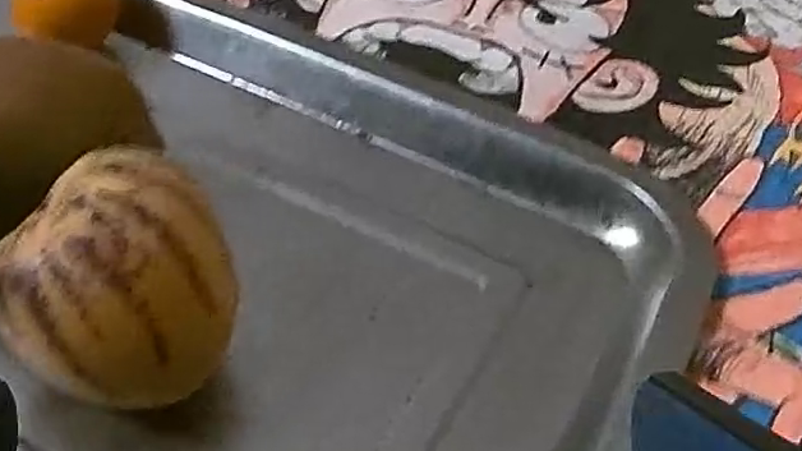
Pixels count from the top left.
Prompt: Which side edge of the image, left or right, would the striped melon reach first if pushed sideways along the shortest route out?
Response: left

Prompt: If the robot turns its camera a little to the left, does the striped melon move toward the middle of the view?
Response: yes

